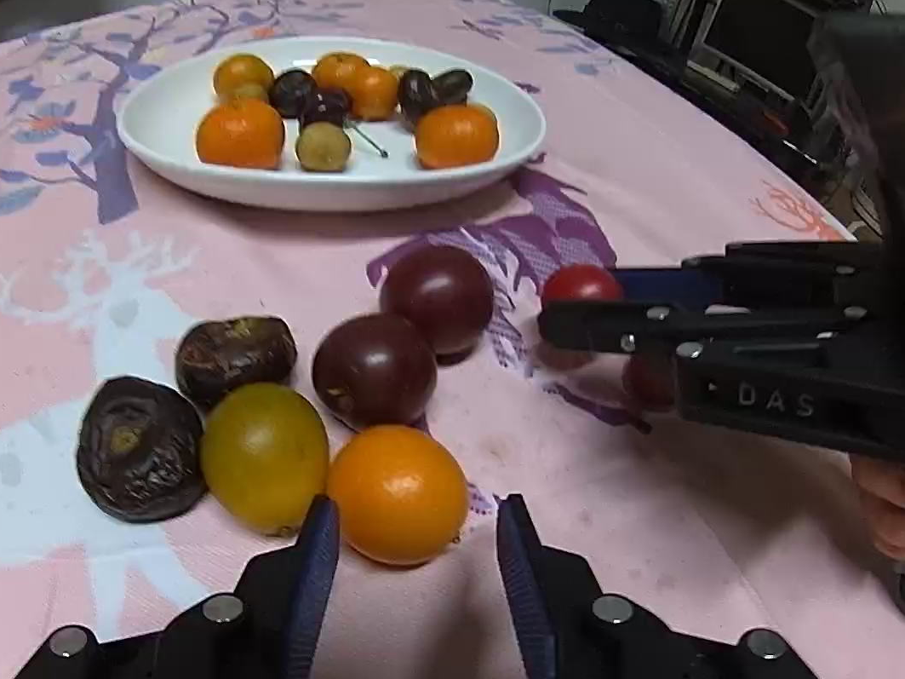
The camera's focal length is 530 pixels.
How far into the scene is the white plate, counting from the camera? 273 millimeters.
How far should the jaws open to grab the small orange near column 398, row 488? 37 millimeters.
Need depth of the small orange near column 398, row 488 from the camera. 128 millimeters.
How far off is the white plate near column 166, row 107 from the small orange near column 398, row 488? 291 millimeters.
